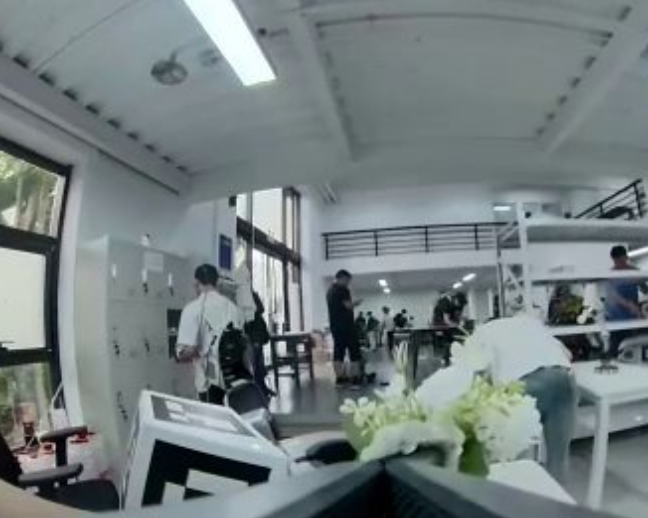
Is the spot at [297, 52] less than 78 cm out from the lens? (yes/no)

no

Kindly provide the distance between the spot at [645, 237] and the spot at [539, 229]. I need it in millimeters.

About 1356 mm.

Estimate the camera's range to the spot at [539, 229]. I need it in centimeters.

That's 199.5 cm.

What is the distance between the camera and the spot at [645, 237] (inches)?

Around 75.5 in.

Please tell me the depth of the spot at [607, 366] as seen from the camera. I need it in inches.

The depth is 47.0 in.

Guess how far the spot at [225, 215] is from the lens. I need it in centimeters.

The spot at [225, 215] sits about 425.1 cm away.

